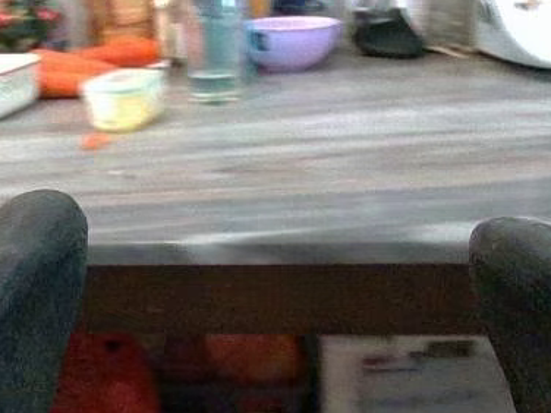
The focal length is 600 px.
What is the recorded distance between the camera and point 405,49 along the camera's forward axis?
833 millimetres

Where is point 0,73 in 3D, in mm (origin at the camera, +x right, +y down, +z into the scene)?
(-276, -134, 578)

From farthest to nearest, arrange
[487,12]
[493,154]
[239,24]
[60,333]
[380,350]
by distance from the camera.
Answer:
[380,350] > [487,12] > [239,24] > [493,154] > [60,333]

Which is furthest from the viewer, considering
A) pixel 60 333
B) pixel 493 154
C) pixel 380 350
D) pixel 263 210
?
pixel 380 350

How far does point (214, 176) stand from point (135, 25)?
50.8cm

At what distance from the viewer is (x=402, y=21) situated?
84.6 cm

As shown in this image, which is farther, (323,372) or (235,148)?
(323,372)

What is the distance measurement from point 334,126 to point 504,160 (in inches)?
6.03

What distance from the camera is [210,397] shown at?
38.65 inches

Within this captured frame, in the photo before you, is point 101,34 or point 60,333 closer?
point 60,333

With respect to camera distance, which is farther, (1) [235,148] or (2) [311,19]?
(2) [311,19]

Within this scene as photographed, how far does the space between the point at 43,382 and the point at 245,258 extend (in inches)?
10.28

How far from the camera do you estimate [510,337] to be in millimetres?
91

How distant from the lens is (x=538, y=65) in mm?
696

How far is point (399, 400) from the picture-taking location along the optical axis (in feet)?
2.766

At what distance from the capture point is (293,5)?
2.854 ft

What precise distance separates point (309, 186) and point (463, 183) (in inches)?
3.97

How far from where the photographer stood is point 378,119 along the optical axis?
54.8cm

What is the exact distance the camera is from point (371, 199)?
1.255 ft

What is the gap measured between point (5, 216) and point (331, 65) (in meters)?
0.744

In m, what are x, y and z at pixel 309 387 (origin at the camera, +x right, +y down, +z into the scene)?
(0.055, 0.296, 0.988)

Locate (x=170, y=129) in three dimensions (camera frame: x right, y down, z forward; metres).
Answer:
(-0.097, -0.072, 0.545)

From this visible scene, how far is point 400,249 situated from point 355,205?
4.9cm
